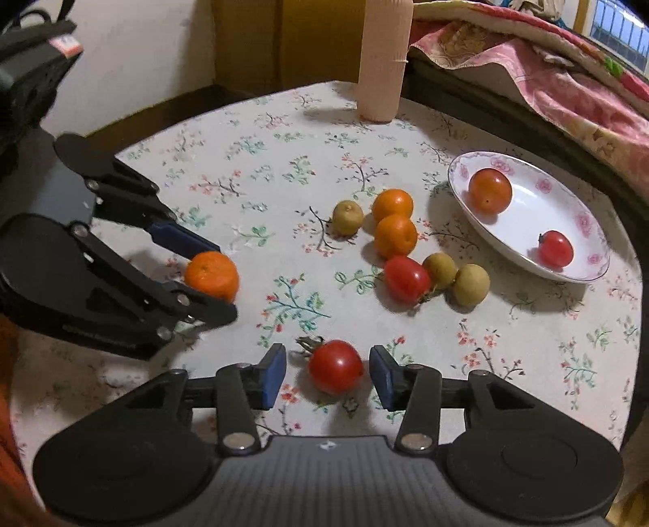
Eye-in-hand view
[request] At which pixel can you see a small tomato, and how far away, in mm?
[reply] column 335, row 367, 128 mm
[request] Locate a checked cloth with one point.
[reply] Not in the image.
